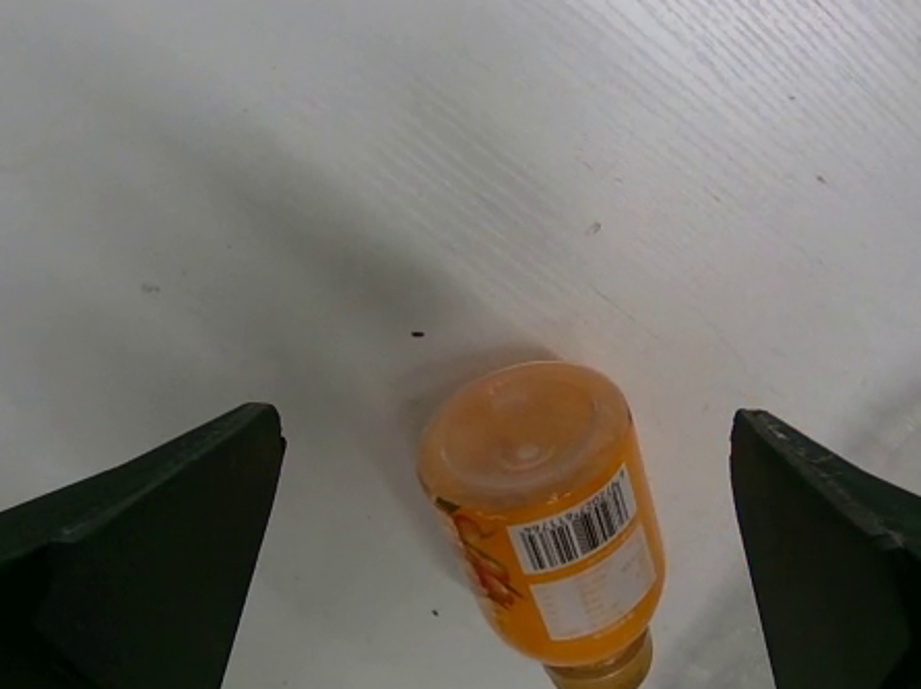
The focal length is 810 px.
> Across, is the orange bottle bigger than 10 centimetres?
Nope.
